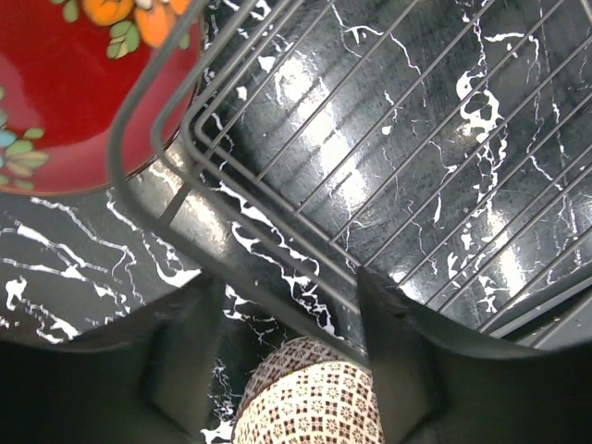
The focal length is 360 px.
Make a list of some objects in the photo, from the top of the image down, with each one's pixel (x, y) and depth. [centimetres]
- red floral plate: [67, 67]; 17.3 cm
- brown patterned cup: [302, 393]; 20.4 cm

